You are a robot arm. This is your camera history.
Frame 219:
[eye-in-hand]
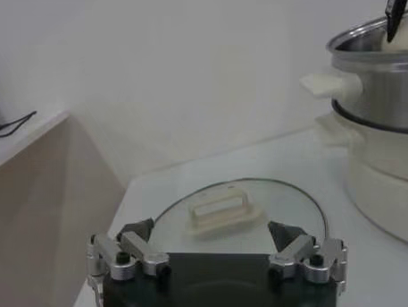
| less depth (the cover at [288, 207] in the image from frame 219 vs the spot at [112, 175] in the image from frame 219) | The cover at [288, 207] in the image from frame 219 |
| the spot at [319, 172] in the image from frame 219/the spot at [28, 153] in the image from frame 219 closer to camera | The spot at [319, 172] in the image from frame 219 |
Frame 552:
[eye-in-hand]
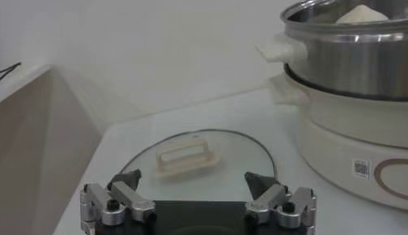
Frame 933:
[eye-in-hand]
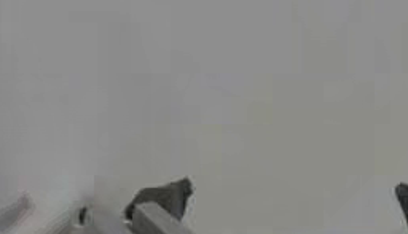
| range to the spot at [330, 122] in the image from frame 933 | 0.600 meters |
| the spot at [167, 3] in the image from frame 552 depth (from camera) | 0.581 meters |
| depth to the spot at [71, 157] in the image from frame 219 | 0.695 meters |
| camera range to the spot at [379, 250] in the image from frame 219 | 0.335 meters |
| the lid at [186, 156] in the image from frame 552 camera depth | 0.417 meters |
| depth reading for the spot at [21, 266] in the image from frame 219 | 0.826 meters |
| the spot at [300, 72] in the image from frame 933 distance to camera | 0.595 meters |
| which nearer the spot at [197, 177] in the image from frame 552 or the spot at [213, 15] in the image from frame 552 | The spot at [197, 177] in the image from frame 552 |
